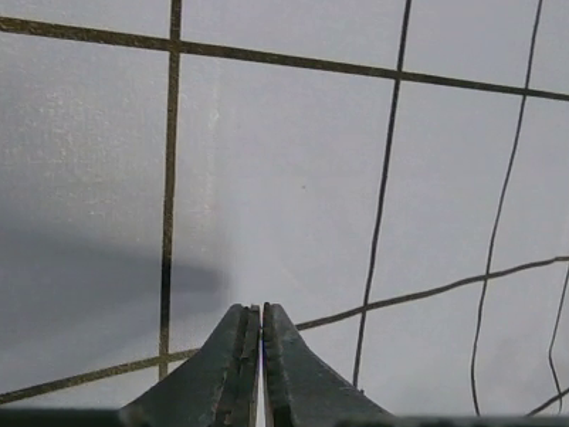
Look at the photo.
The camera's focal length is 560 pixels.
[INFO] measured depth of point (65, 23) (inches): 4.8
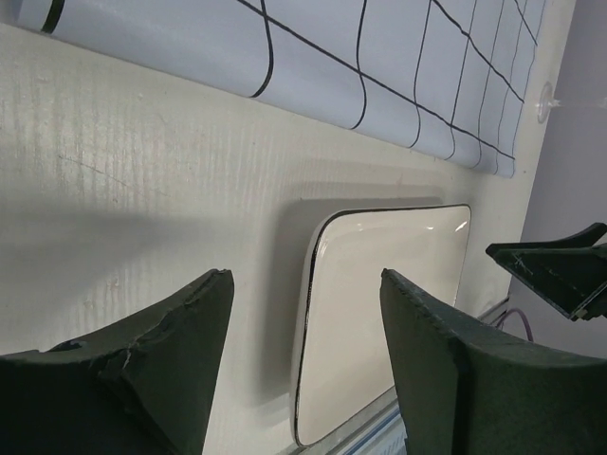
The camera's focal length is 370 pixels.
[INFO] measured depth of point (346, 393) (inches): 11.5
